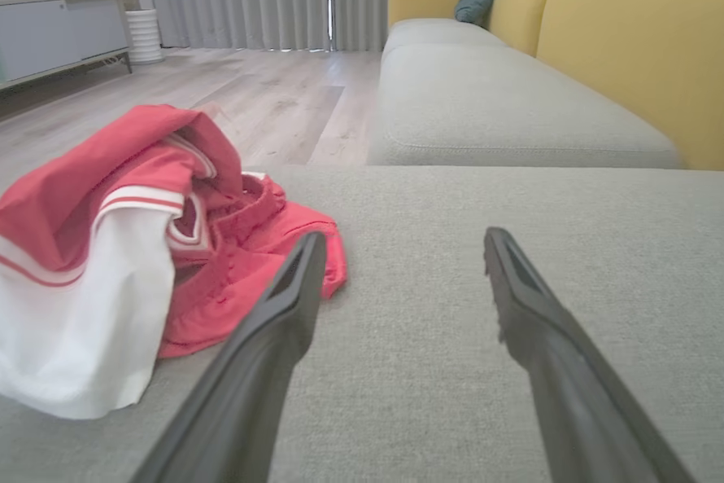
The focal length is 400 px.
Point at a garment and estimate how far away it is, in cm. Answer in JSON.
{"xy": [137, 241], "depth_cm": 22.5}
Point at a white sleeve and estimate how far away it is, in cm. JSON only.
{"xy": [58, 345], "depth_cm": 20.7}
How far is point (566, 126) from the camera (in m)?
0.711
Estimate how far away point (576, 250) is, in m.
0.326
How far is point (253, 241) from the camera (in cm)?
31.3
